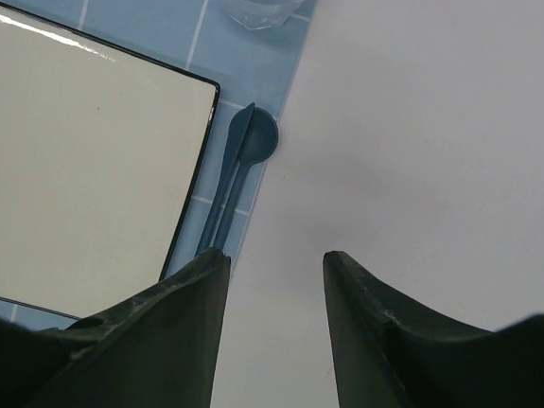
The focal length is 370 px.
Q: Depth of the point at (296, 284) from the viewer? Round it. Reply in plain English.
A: 0.34 meters from the camera.
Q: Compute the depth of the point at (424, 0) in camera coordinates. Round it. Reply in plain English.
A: That's 0.30 meters.
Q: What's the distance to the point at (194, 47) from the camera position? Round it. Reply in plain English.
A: 0.29 meters from the camera.
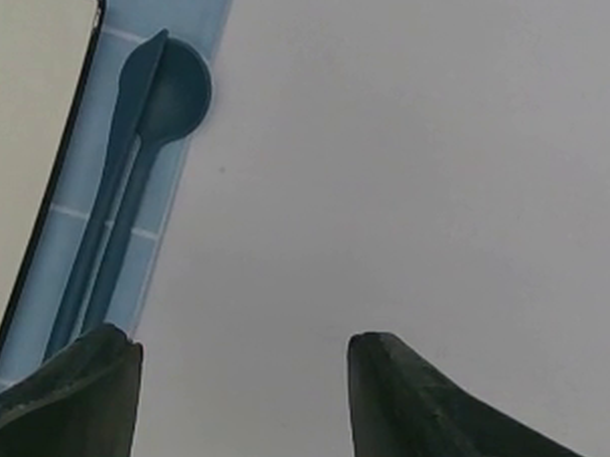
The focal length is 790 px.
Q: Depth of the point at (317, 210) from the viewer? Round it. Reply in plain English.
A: 0.38 meters from the camera.
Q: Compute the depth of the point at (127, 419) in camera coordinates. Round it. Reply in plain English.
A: That's 0.14 meters.
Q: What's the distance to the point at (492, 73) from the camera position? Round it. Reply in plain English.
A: 0.39 meters from the camera.
